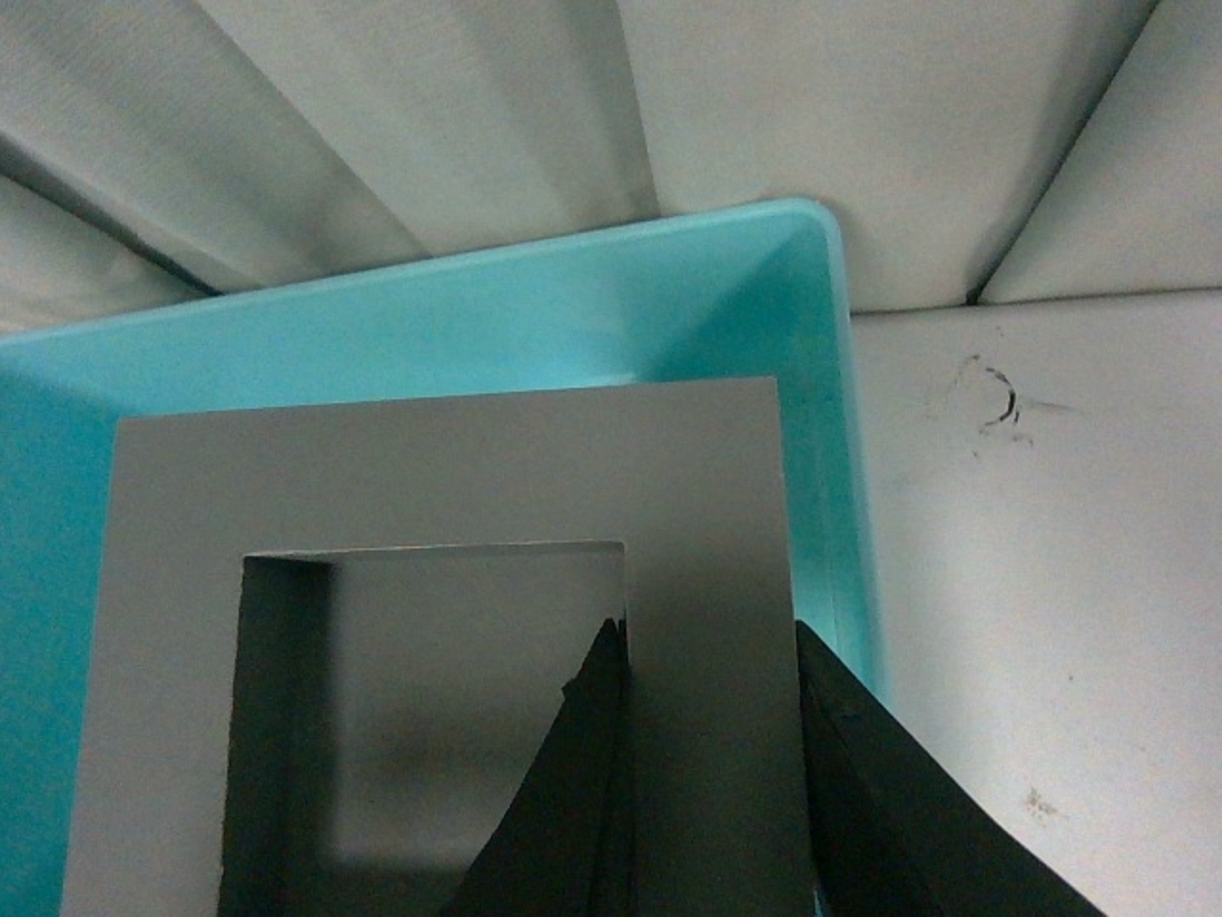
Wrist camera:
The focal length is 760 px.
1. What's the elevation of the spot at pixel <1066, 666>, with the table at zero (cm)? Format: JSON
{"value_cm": 0.0}
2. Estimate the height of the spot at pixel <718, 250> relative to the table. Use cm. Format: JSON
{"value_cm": 9.1}
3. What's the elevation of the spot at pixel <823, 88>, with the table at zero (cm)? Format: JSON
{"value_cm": 14.3}
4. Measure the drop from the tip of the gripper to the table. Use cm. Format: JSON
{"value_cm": 19.5}
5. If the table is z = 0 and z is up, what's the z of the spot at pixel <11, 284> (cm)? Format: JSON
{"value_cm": 10.9}
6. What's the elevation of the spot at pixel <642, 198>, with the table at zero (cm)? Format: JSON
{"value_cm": 9.8}
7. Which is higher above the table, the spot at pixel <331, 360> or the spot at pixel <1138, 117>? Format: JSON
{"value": "spot at pixel <1138, 117>"}
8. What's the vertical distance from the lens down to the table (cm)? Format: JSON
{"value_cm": 29.7}
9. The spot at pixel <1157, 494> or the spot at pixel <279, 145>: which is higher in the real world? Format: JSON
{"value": "spot at pixel <279, 145>"}
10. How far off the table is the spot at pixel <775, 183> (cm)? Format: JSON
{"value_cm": 10.6}
